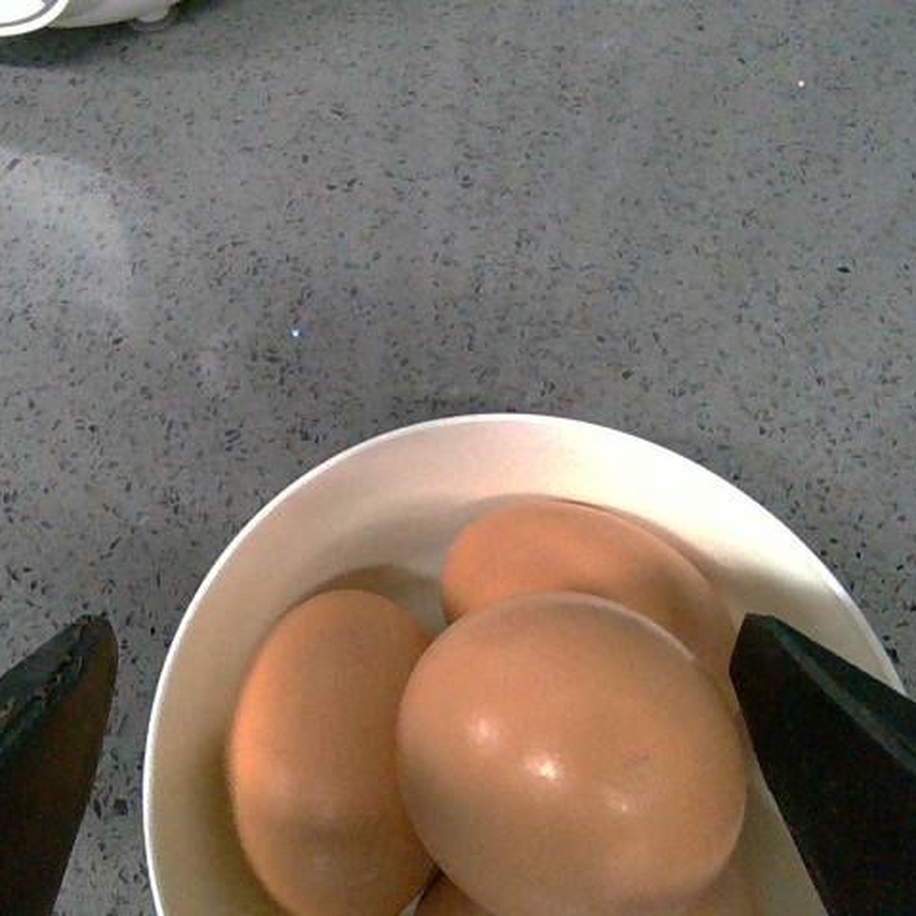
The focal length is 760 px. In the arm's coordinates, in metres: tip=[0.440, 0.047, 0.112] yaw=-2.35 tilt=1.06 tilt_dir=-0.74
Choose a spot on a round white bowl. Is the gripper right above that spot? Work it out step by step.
Round white bowl: pixel (371, 520)
Going straight down, the gripper lands at: (408, 640)
Error right in the image: about -0.006 m
Error up in the image: about 0.032 m
Image right, in the arm's axes = (cos(yaw), sin(yaw)) = (cos(-2.35), sin(-2.35)) = (-0.703, -0.711)
Image up, in the arm's axes = (-sin(yaw), cos(yaw)) = (0.711, -0.703)
Move = error right * image right + error up * image up = -0.006 * (-0.703, -0.711) + 0.032 * (0.711, -0.703) = (0.027, -0.018) m
Goal = tip + move = (0.440, 0.047) + (0.027, -0.018) = (0.467, 0.029) m
Length of the move = sqrt(0.027^2 + (-0.018)^2) = 0.032 m
Lined up (within 0.02 m)? 0.032 >= 0.02, so no
